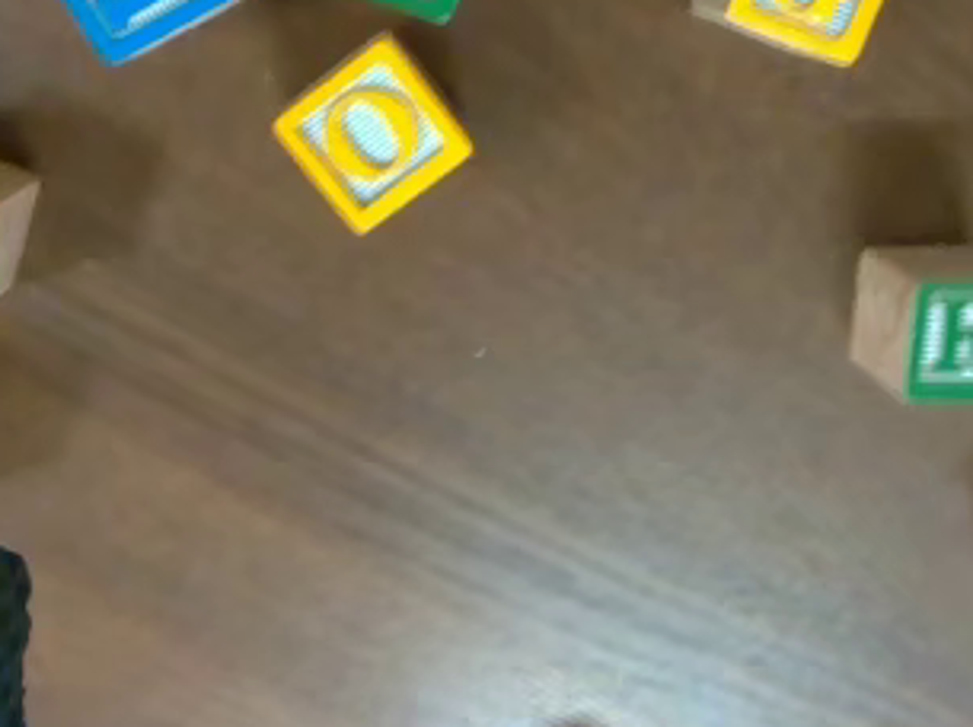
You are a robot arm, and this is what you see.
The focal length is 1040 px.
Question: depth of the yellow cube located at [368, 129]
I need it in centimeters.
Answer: 21.4 cm.

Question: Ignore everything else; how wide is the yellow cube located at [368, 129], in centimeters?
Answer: 3.0 cm.

